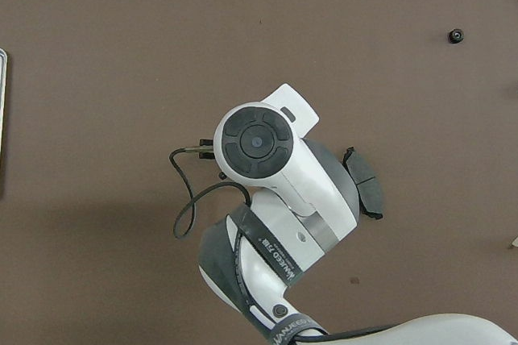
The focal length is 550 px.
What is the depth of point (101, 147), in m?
0.875
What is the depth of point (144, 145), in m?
0.877
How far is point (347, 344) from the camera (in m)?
0.457
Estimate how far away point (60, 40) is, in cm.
89.3
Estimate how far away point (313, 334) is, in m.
0.480
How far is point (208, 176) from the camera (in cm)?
86.6
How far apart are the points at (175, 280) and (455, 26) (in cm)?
60.5
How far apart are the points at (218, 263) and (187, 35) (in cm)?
45.4
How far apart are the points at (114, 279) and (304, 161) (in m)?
0.455
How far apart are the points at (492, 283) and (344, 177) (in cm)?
43.6
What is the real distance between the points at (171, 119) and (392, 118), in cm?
35.4
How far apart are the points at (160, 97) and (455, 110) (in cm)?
47.5
